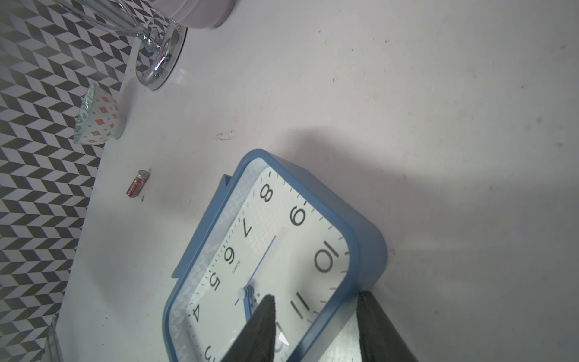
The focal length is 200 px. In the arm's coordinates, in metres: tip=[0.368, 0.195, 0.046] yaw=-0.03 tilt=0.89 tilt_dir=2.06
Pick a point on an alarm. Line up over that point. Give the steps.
Alarm: pixel (282, 238)
Spot straight below the gripper: (312, 295)
Error right in the picture ≈ -0.020 m
Error up in the picture ≈ 0.028 m
Picture right, in the arm's axes = (cos(yaw), sin(yaw)) = (cos(-0.03), sin(-0.03)) = (1.000, -0.030)
Picture up, in the arm's axes = (-sin(yaw), cos(yaw)) = (0.030, 1.000)
Move = error right · picture right + error up · picture up = -0.020 · (1.000, -0.030) + 0.028 · (0.030, 1.000) = (-0.019, 0.029) m
New position = tip + move = (0.368, 0.195) + (-0.019, 0.029) = (0.349, 0.224) m
Length of the move = √((-0.019)² + 0.029²) = 0.035 m
Lined up already (within 0.02 m)? 0.035 ≥ 0.02, so no
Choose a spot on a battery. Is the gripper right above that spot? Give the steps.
Battery: pixel (137, 183)
Spot straight below the gripper: (312, 295)
Error right in the picture ≈ -0.294 m
Error up in the picture ≈ 0.107 m
Picture right, in the arm's axes = (cos(yaw), sin(yaw)) = (cos(-0.03), sin(-0.03)) = (1.000, -0.030)
Picture up, in the arm's axes = (-sin(yaw), cos(yaw)) = (0.030, 1.000)
Move = error right · picture right + error up · picture up = -0.294 · (1.000, -0.030) + 0.107 · (0.030, 1.000) = (-0.291, 0.116) m
New position = tip + move = (0.368, 0.195) + (-0.291, 0.116) = (0.077, 0.311) m
Length of the move = √((-0.291)² + 0.116²) = 0.313 m
Lined up (within 0.02 m)? 0.313 ≥ 0.02, so no
